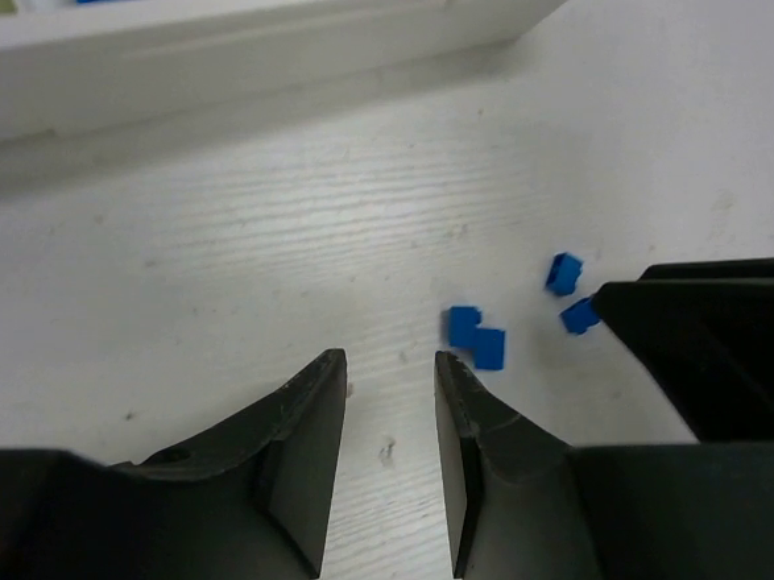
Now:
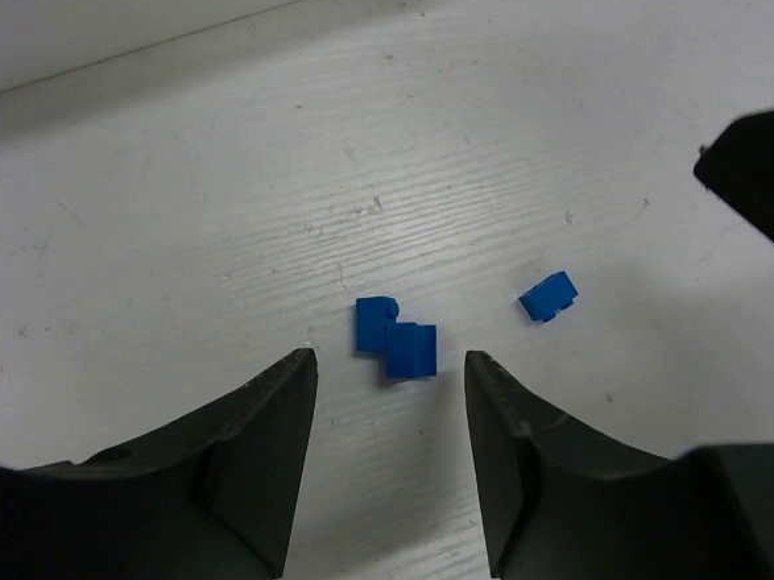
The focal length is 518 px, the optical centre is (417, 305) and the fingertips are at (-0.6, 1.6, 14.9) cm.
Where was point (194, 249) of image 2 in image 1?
[327, 256]
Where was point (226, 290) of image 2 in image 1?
[350, 292]
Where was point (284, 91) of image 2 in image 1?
[399, 132]
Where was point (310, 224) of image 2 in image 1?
[415, 243]
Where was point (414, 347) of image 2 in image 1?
[491, 347]
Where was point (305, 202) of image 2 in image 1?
[411, 224]
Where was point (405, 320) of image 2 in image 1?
[484, 325]
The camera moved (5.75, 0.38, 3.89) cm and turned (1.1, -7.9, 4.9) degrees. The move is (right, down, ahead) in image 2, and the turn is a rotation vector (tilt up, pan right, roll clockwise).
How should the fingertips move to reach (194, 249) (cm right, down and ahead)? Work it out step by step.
In image 1: (327, 256)
Lens distortion: small
Without the rotation = (327, 256) rotated by (-1.1, 7.9, -4.9) degrees = (396, 271)
Disparity in x = 396 - 194 = 202 px
Pixels from centre = 396 - 417 = -21 px
Depth = (focal length × move right - pixels from centre × move ahead) / disparity = (518 × 5.75 - (-21) × 3.89) / 202 = (2978.5 - (-81.69)) / 202 = 3060.19 / 202 = 15.1 cm
Right of the camera = (x - centre x) × depth / focal length = (194 - 417) × 15.1 / 518 = -6.5 cm
Down from the camera = (y - centre y) × depth / focal length = (249 - 305) × 15.1 / 518 = -1.6 cm
From the fingertips = (right, down, depth) - fingertips = (-6.5, -1.6, 15.1) - (-0.6, 1.6, 14.9) = (-5.9, -3.2, 0.2) cm
Is that point where the fingertips would close? no
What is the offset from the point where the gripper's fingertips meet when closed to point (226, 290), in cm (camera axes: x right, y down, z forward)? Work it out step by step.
In image 1: (350, 292)
Lens distortion: small
Without the rotation = (350, 292) rotated by (-1.1, 7.9, -4.9) degrees = (421, 305)
Disparity in x = 421 - 226 = 195 px
Pixels from centre = 421 - 417 = 4 px
Depth = (focal length × move right - pixels from centre × move ahead) / disparity = (518 × 5.75 - 4 × 3.89) / 195 = (2978.5 - 15.56) / 195 = 2962.94 / 195 = 15.2 cm
Right of the camera = (x - centre x) × depth / focal length = (226 - 417) × 15.2 / 518 = -5.6 cm
Down from the camera = (y - centre y) × depth / focal length = (290 - 305) × 15.2 / 518 = -0.4 cm
From the fingertips = (right, down, depth) - fingertips = (-5.6, -0.4, 15.2) - (-0.6, 1.6, 14.9) = (-5.0, -2.0, 0.3) cm
Is that point where the fingertips would close? no
